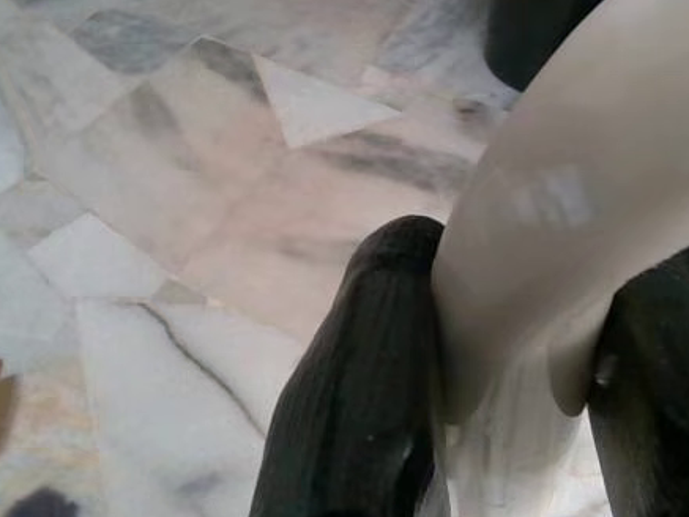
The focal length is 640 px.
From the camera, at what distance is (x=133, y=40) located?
1100 millimetres

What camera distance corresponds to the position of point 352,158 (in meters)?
0.96

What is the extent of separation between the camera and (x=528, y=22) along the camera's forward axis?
95.1 centimetres

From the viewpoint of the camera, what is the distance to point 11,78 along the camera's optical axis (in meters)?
1.04

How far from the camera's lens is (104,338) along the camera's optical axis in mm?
810

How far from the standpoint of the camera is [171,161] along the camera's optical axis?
95.5 centimetres

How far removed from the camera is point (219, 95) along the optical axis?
1032 millimetres

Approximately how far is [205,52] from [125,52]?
13.3 cm

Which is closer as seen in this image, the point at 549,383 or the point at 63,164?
the point at 549,383

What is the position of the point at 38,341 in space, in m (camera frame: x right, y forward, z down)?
(-0.369, 0.808, 0.098)

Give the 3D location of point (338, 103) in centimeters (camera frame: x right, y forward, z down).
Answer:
(-0.9, 102.8, -25.7)

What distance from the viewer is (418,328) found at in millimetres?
66

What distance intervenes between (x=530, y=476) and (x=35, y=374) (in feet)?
2.60

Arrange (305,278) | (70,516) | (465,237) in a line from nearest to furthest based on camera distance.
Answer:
(465,237), (70,516), (305,278)

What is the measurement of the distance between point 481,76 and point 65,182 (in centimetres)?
68.9

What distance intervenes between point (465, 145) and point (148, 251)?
1.631 feet

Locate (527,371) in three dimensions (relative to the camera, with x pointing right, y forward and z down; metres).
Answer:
(0.021, 0.073, 0.013)

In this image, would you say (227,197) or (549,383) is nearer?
(549,383)

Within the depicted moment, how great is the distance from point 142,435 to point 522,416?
2.390 ft

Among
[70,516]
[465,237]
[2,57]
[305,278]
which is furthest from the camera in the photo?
[2,57]

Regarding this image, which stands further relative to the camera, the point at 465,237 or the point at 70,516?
the point at 70,516

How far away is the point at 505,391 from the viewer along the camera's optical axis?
77 mm

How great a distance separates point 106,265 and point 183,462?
0.29 m
